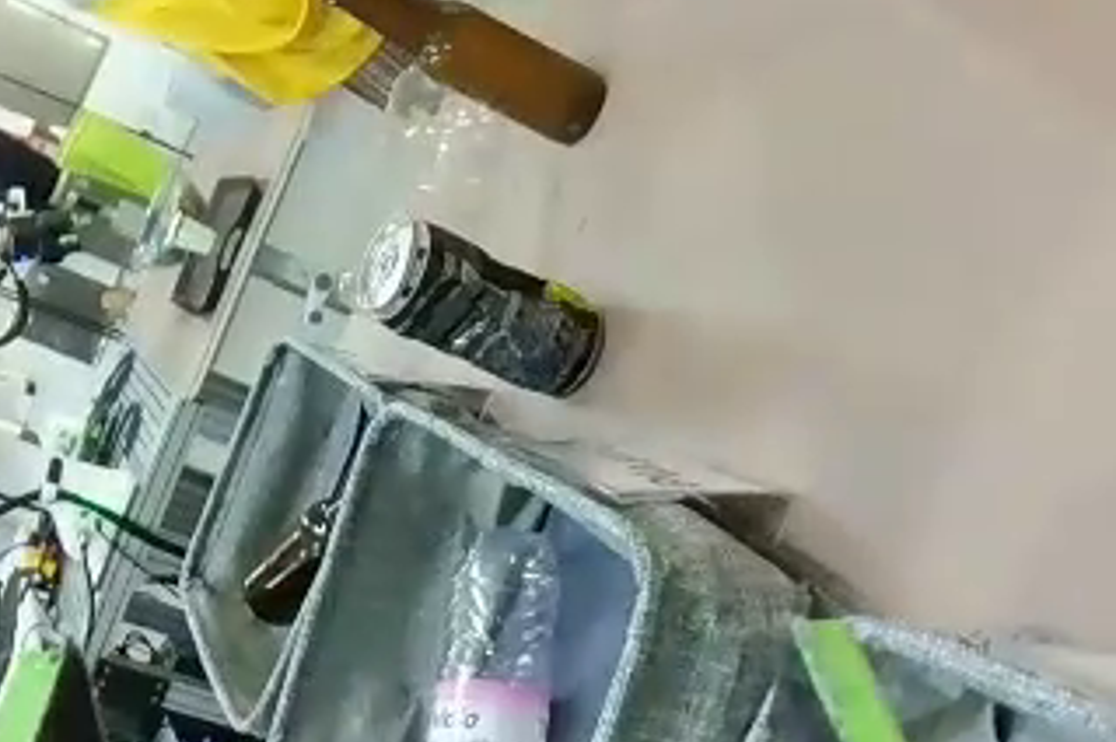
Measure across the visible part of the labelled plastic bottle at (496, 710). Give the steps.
True span ≈ 5.4 cm
Opposite edges: (431, 704), (546, 716)
Span in the image = √((546 − 431)² + (716 − 704)²) = 116 px
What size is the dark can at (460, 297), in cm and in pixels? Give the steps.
True span ≈ 13.6 cm
Opposite edges: (365, 255), (595, 358)
Span in the image = √((595 − 365)² + (358 − 255)²) = 252 px
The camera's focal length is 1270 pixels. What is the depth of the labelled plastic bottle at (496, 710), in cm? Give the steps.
Depth = focal length × true span ÷ span in the image = 1270 × 5.4 ÷ 116 = 59.1 cm
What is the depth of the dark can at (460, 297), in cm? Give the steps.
Depth = focal length × true span ÷ span in the image = 1270 × 13.6 ÷ 252 = 68.5 cm
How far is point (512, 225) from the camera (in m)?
0.87
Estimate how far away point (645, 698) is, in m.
0.39
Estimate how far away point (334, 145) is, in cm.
244.7
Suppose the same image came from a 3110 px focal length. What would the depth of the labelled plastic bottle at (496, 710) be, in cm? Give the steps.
Depth = focal length × true span ÷ span in the image = 3110 × 5.4 ÷ 116 = 144.8 cm
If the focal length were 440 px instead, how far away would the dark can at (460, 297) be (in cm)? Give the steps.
Depth = focal length × true span ÷ span in the image = 440 × 13.6 ÷ 252 = 23.7 cm
